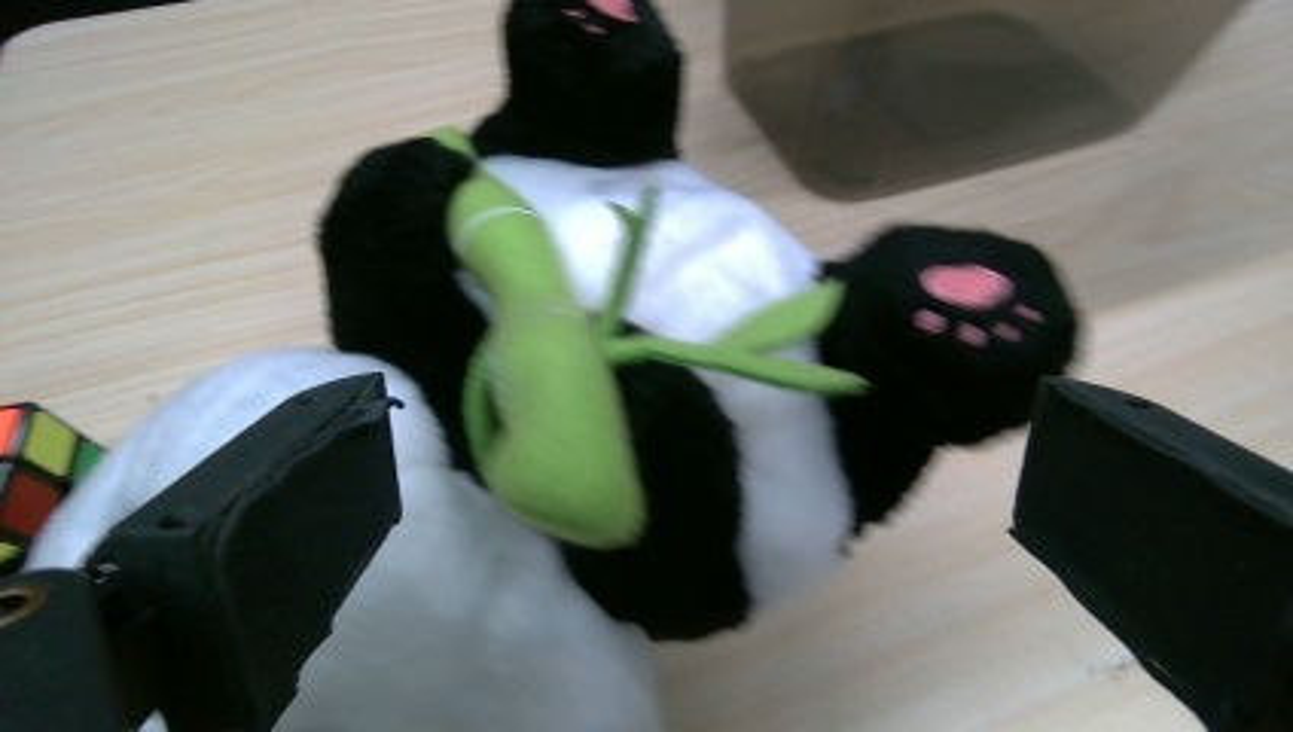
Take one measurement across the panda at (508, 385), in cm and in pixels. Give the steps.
Actual size: about 12.5 cm
Edges: (322, 226), (767, 606)
Size in pixels = sqrt((767 - 322)^2 + (606 - 226)^2) = 585 px
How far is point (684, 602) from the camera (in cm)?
13.2
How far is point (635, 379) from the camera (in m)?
0.116
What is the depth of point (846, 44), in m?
0.244
